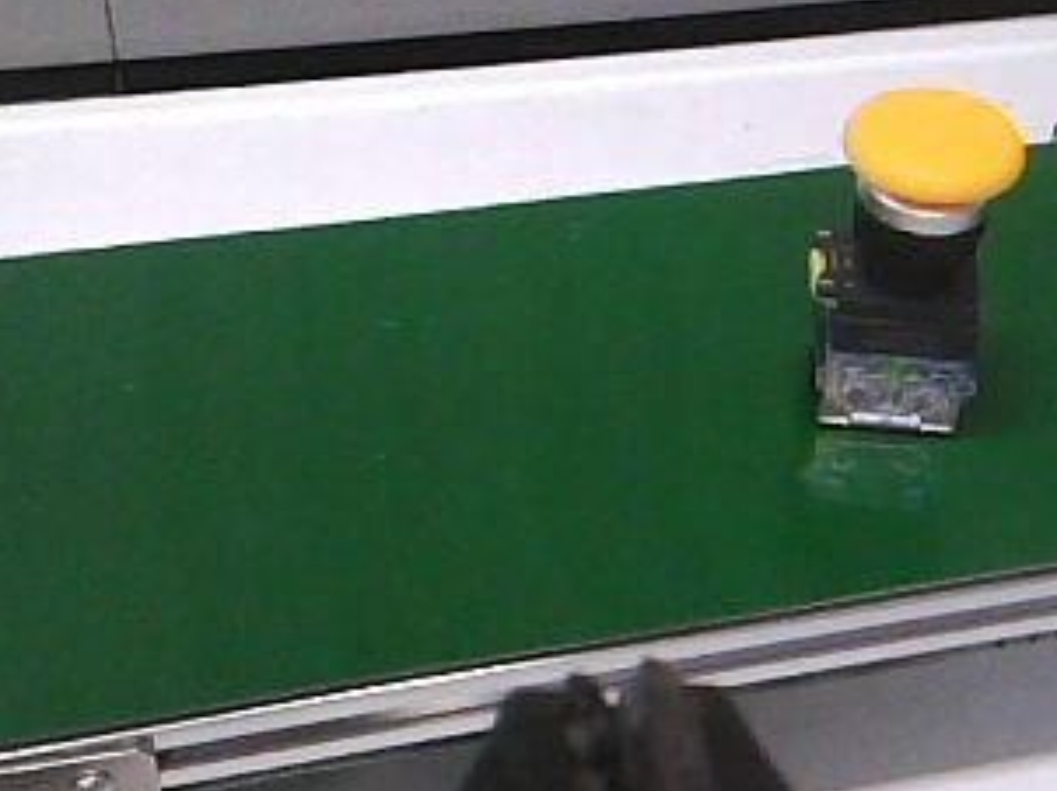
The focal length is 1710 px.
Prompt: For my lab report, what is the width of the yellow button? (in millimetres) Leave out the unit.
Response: 38

